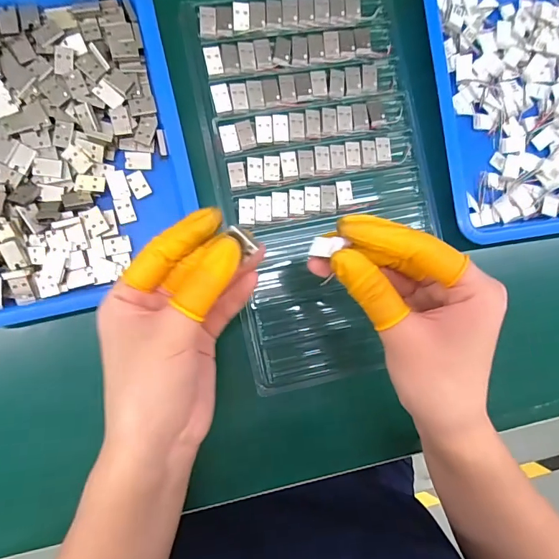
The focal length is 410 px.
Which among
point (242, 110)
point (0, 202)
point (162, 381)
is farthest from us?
point (242, 110)

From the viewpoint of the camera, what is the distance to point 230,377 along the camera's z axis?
0.321 meters

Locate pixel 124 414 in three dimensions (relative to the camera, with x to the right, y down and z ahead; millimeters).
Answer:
(-74, 65, 195)

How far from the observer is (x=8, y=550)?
0.955 feet

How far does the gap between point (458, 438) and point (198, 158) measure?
0.254m

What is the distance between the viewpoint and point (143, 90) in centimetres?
29.8

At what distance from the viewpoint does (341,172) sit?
0.312 meters

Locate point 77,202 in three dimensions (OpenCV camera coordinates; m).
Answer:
(-0.135, -0.051, 0.282)

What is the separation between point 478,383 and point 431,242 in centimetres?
7.8

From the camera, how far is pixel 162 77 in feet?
0.941

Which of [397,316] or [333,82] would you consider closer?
[397,316]

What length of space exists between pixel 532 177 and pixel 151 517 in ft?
1.203

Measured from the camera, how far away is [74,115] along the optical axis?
286 mm

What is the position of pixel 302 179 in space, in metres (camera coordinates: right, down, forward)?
(0.018, -0.074, 0.309)

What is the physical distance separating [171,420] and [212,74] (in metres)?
0.244

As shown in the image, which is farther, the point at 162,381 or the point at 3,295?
the point at 3,295

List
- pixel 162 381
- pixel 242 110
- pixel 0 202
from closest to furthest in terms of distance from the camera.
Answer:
pixel 162 381 < pixel 0 202 < pixel 242 110

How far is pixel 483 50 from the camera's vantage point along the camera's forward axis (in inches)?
12.80

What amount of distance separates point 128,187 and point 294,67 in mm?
152

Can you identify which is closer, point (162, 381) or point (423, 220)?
point (162, 381)

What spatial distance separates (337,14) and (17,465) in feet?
1.364

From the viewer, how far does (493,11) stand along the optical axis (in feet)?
1.086

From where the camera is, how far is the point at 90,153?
11.32 inches
